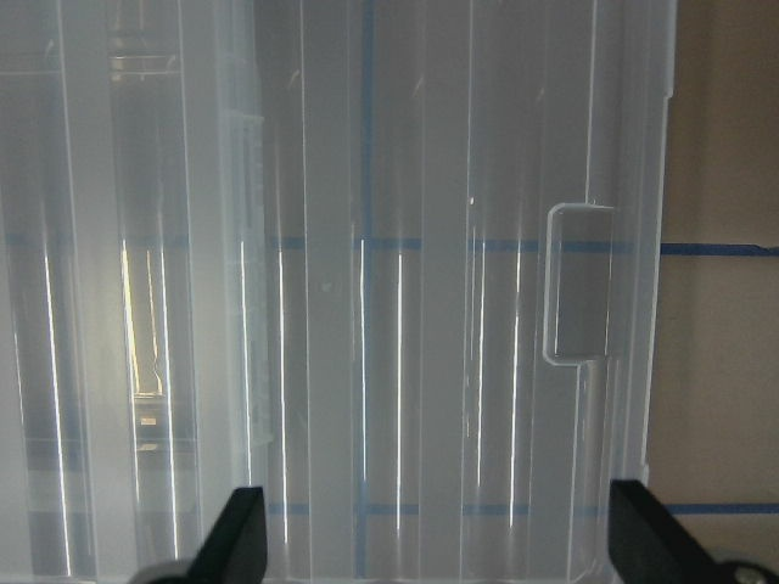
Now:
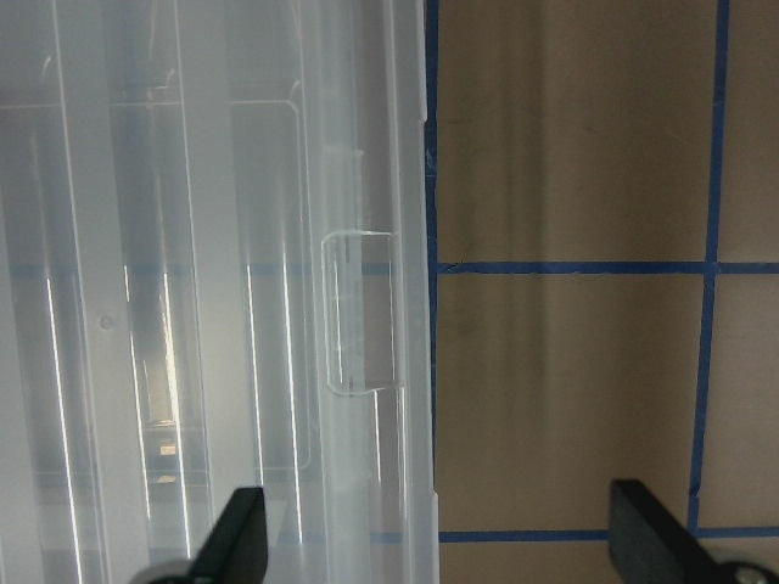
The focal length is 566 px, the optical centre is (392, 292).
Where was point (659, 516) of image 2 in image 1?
on the gripper
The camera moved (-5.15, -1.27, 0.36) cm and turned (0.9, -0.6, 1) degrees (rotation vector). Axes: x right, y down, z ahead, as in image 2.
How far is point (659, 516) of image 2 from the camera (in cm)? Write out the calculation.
Match in image 1: it moves with the camera, so can't triangulate
Depth: about 12.4 cm
